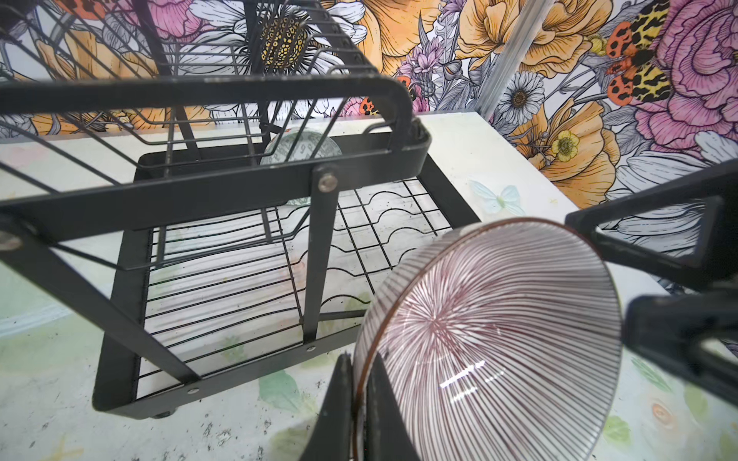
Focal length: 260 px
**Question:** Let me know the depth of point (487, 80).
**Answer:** 70.8 cm

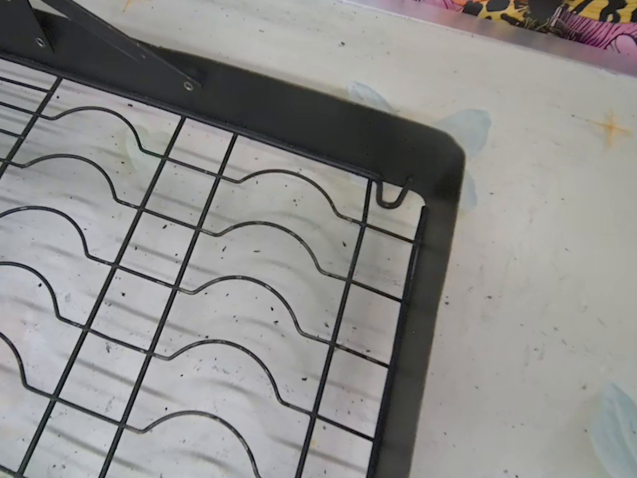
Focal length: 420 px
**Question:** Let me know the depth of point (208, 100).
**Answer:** 24.5 cm

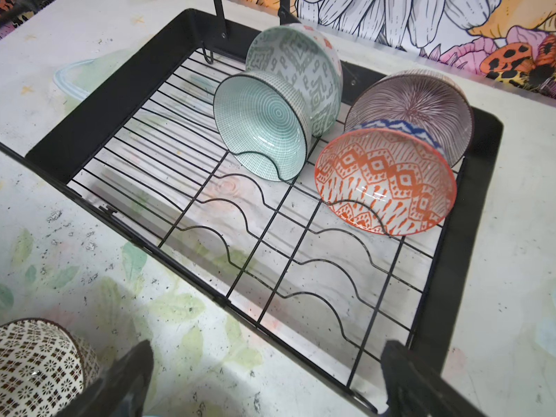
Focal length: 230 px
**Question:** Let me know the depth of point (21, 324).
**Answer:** 17.9 cm

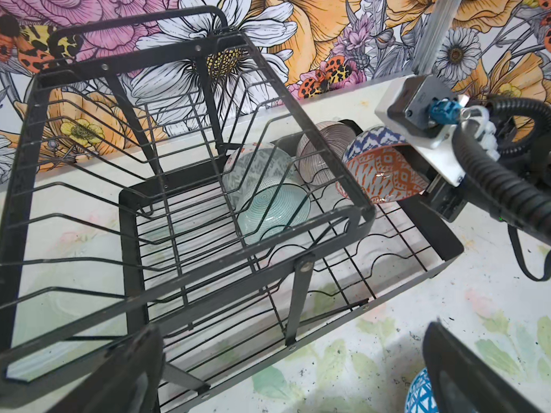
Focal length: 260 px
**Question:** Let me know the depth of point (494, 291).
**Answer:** 37.4 cm

